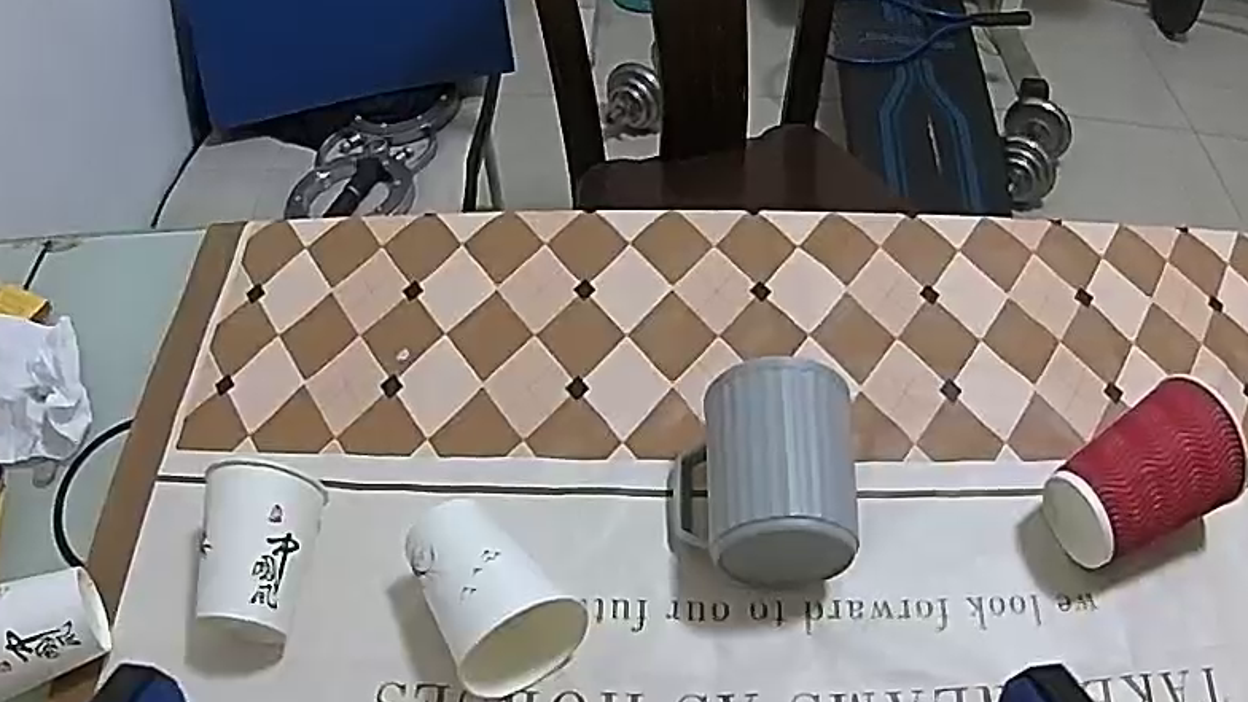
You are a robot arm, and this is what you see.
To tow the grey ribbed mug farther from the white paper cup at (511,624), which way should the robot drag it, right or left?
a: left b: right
b

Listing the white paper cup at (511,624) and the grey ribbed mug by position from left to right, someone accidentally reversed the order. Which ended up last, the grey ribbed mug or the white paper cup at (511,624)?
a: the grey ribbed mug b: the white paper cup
b

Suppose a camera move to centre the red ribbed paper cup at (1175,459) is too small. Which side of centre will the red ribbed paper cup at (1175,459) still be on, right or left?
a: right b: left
a

